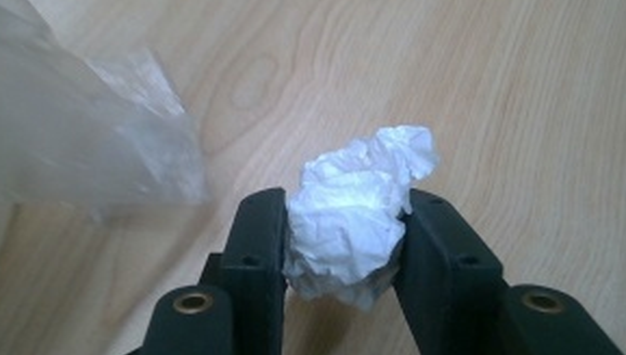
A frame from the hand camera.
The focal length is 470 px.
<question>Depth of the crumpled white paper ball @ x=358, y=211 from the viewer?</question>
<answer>Approx. 9.3 cm</answer>
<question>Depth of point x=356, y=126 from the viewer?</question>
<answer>Approx. 15.8 cm</answer>
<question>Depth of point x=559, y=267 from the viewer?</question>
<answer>Approx. 13.9 cm</answer>
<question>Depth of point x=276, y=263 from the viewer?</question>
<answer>Approx. 7.5 cm</answer>
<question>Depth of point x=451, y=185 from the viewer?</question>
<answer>Approx. 15.0 cm</answer>
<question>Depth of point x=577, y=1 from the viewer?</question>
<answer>Approx. 19.1 cm</answer>
